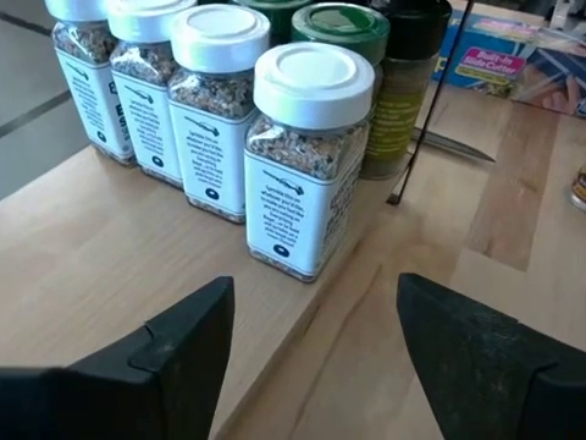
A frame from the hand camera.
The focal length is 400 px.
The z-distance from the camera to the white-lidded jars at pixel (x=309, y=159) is 16 cm.
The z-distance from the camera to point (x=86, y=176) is 26 cm.
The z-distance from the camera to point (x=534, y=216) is 32 cm.
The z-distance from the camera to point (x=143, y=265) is 21 cm.
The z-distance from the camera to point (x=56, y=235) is 22 cm.
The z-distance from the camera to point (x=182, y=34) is 16 cm.
